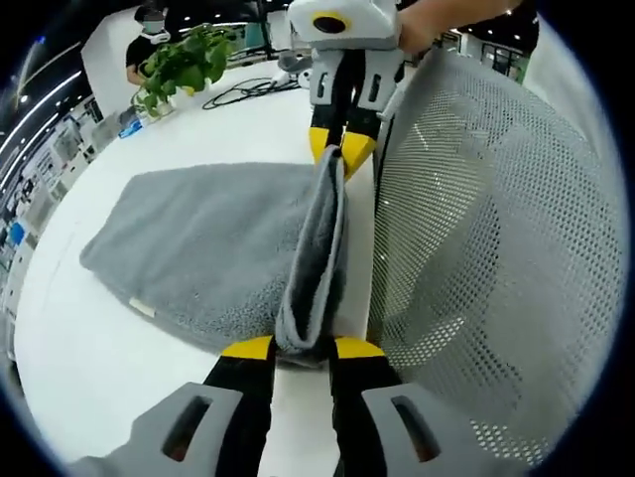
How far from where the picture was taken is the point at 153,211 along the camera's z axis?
20.3cm

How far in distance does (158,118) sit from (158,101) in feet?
0.31

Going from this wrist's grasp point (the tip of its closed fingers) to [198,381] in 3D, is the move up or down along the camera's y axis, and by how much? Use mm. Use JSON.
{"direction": "down", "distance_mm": 52}

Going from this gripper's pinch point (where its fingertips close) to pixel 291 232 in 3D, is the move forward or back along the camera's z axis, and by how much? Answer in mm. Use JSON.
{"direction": "forward", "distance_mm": 47}

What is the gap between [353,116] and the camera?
150 millimetres

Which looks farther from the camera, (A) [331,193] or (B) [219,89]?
(B) [219,89]

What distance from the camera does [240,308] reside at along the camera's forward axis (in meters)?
0.14

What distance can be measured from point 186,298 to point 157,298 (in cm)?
3.5

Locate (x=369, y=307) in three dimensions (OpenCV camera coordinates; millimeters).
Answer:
(42, 47, 145)

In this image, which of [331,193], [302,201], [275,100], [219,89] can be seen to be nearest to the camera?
[331,193]

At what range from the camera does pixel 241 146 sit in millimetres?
287

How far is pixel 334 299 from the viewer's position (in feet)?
0.49

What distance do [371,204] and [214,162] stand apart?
227 millimetres

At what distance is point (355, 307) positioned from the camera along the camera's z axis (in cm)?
14.4

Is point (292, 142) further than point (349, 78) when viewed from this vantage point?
Yes

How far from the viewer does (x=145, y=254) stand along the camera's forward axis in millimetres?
169

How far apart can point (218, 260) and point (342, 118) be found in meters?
0.17

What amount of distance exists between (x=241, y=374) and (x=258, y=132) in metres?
0.34

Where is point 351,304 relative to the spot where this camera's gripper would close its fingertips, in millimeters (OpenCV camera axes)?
(31, -6, 21)

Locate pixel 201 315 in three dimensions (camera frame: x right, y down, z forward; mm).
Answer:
(-80, 53, 133)

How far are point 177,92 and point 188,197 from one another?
55.5cm

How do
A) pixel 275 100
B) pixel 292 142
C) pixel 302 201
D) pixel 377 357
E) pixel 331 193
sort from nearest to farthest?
pixel 377 357 < pixel 331 193 < pixel 302 201 < pixel 292 142 < pixel 275 100

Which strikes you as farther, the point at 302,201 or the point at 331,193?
the point at 302,201

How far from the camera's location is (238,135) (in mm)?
313

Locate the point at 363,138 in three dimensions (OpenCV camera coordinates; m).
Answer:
(0.042, -0.083, 0.151)

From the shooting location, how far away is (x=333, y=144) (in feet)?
0.57

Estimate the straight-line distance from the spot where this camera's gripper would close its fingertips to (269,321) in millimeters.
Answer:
25
